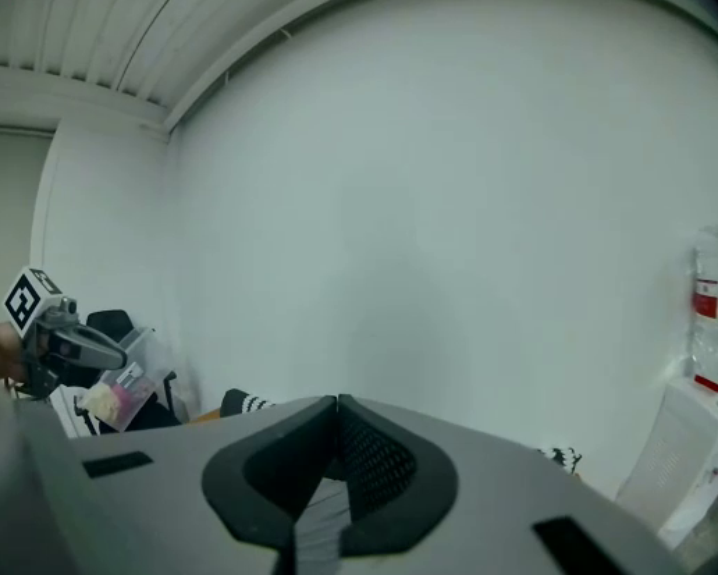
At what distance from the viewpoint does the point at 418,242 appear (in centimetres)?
60.4

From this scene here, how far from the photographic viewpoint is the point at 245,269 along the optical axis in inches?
35.97

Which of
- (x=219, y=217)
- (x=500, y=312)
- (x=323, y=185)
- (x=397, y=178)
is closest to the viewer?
(x=500, y=312)

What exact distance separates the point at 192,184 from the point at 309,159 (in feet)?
3.534

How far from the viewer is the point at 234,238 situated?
0.945 metres

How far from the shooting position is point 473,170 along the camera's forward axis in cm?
53.0

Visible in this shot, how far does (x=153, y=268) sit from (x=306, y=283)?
4.684 ft

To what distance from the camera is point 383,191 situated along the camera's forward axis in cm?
64.1

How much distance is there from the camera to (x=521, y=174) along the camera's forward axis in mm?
476

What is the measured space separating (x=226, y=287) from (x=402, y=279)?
2.980 ft

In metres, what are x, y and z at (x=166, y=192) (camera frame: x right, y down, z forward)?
(-1.568, -0.807, 1.251)

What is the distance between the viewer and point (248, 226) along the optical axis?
2.955 ft

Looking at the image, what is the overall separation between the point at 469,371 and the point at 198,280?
148.6 cm

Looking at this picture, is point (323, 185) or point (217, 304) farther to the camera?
point (217, 304)

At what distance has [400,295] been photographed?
63.1 cm

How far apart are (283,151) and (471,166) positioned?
753mm

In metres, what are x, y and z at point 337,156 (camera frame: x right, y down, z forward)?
(-0.073, -0.482, 0.702)

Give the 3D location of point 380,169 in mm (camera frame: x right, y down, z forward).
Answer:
(74, -388, 641)

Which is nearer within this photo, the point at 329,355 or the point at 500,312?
the point at 500,312

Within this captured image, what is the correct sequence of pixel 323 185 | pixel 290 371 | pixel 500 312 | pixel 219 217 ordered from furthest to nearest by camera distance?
1. pixel 219 217
2. pixel 290 371
3. pixel 323 185
4. pixel 500 312

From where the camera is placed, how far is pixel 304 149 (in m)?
0.760

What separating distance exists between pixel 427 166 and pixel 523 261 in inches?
15.16

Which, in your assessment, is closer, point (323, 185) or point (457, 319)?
point (457, 319)
